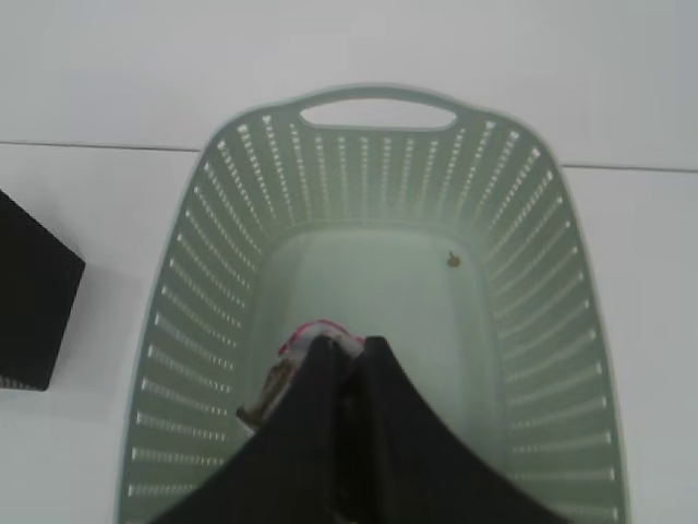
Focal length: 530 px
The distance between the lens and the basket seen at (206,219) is 0.227 m.
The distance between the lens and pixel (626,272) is 0.291 m.
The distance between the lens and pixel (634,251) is 0.296 m.
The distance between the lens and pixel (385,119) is 0.342 m.
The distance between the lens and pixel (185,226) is 0.211 m.
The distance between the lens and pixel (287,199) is 0.277 m.
